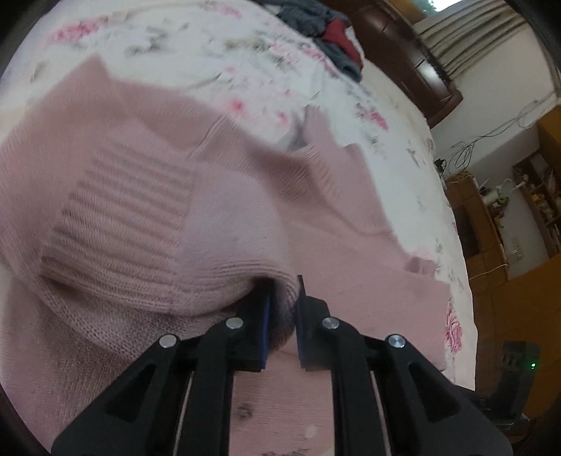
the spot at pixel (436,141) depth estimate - 143.5 cm
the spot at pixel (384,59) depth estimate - 96.6 cm
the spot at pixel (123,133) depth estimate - 10.4 cm
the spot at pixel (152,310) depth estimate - 8.7 cm
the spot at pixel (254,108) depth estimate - 21.4 cm
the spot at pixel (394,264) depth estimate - 25.4 cm
